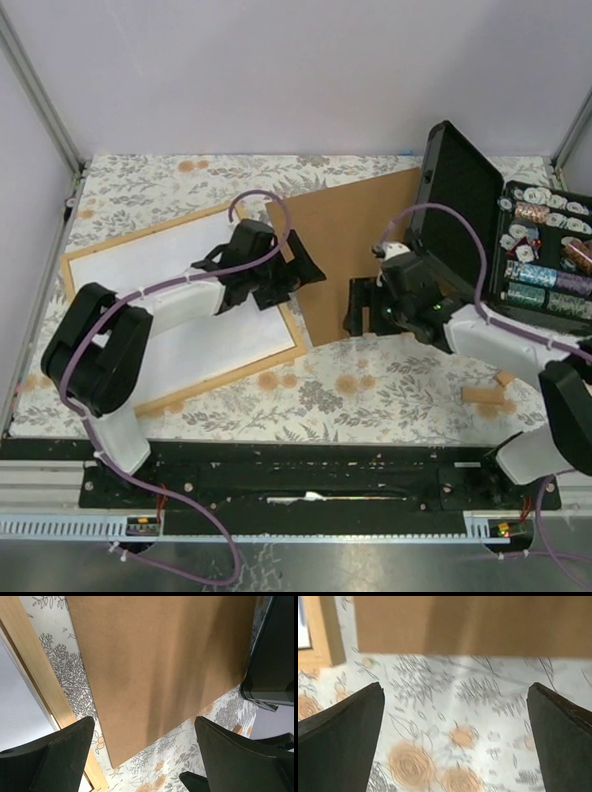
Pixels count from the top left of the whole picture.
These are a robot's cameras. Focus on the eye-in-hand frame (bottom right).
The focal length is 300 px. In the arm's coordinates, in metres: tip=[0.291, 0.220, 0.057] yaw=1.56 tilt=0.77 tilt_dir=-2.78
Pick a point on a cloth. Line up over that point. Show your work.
Cloth: at (458, 746)
Where the gripper would land: (482, 667)
Error right in the picture ≈ -0.017 m
Error up in the picture ≈ -0.060 m
Picture right, in the arm's axes = (cos(yaw), sin(yaw)) = (cos(1.56), sin(1.56)) = (0.011, 1.000)
Picture up, in the arm's axes = (-sin(yaw), cos(yaw)) = (-1.000, 0.011)
Move = error right × picture right + error up × picture up = -0.017 × (0.011, 1.000) + (-0.060) × (-1.000, 0.011) = (0.060, -0.018) m
New position = tip + move = (0.291, 0.220) + (0.060, -0.018) = (0.351, 0.202) m
Length of the move = √(0.060² + (-0.018)²) = 0.063 m
Lined up to begin with (within 0.02 m)? 0.063 ≥ 0.02, so no
